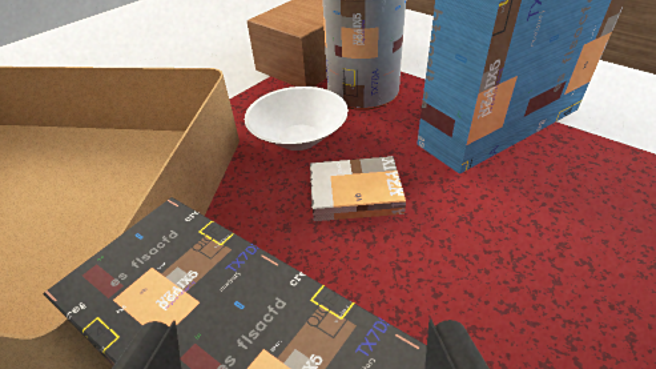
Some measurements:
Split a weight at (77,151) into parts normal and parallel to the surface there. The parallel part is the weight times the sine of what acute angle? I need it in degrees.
0 degrees
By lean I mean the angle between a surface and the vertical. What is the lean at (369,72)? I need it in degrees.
0 degrees
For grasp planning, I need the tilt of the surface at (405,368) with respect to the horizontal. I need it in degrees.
0 degrees
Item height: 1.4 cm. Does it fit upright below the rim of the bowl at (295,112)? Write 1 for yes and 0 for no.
1
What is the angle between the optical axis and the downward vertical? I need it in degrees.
48 degrees
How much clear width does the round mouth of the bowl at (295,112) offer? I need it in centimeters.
8.5 cm
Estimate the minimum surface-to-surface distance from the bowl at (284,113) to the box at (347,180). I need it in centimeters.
1.7 cm
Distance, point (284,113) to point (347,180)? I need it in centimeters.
11.6 cm
